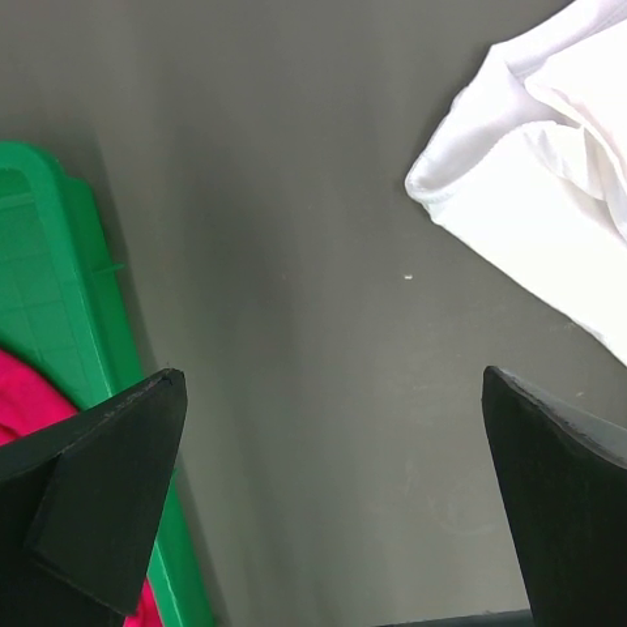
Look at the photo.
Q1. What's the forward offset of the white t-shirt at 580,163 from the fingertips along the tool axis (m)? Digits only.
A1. 0.120

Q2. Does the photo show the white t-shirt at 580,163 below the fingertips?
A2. no

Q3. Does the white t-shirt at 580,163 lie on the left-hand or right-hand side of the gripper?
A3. right

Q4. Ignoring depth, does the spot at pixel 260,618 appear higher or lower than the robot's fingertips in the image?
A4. lower

